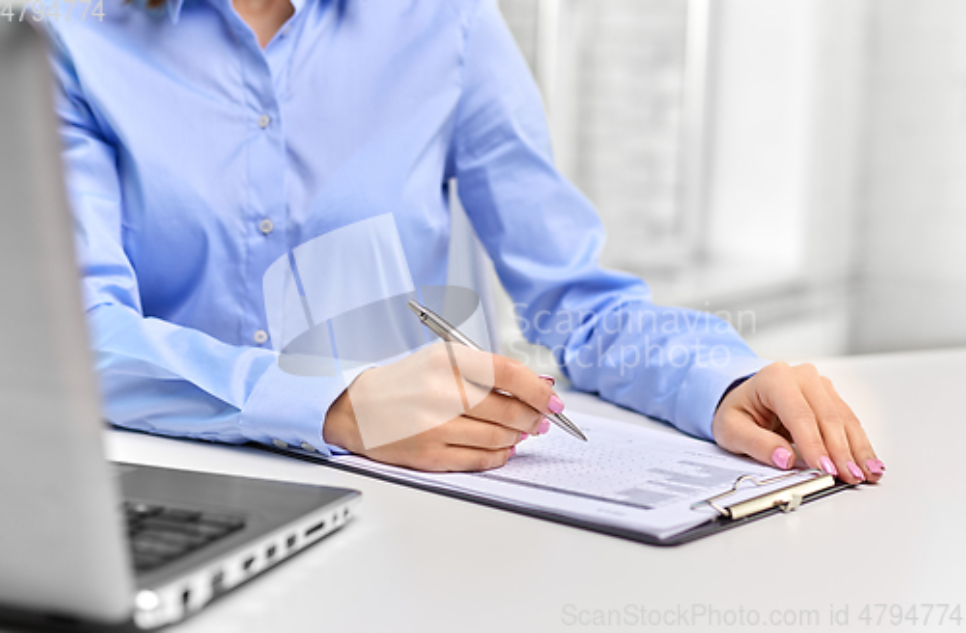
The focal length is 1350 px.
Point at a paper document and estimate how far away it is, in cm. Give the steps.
Location: (609, 475)
Opposite edges: (335, 460), (814, 475)
Apparent span = sqrt((814 - 335)**2 + (475 - 460)**2) = 479 px
True span ~ 28.1 cm
Distance = focal length * true span / apparent span = 1350 * 28.1 / 479 = 79.2 cm
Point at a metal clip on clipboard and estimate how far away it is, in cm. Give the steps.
Location: (767, 498)
Opposite edges: (692, 508), (833, 481)
Apparent span = sqrt((833 - 692)**2 + (508 - 481)**2) = 144 px
True span ~ 8.1 cm
Distance = focal length * true span / apparent span = 1350 * 8.1 / 144 = 75.9 cm
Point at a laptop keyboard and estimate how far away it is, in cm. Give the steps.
Location: (172, 531)
Opposite edges: (128, 537), (244, 523)
Apparent span = sqrt((244 - 128)**2 + (537 - 523)**2) = 117 px
True span ~ 5.3 cm
Distance = focal length * true span / apparent span = 1350 * 5.3 / 117 = 61.2 cm
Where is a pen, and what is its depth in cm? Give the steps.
Location: (470, 344)
Opposite edges: (410, 302), (586, 440)
Apparent span = sqrt((586 - 410)**2 + (440 - 302)**2) = 224 px
True span ~ 13.8 cm
Distance = focal length * true span / apparent span = 1350 * 13.8 / 224 = 83.2 cm
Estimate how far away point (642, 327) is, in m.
1.054
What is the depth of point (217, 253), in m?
1.081
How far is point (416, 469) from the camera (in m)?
0.810
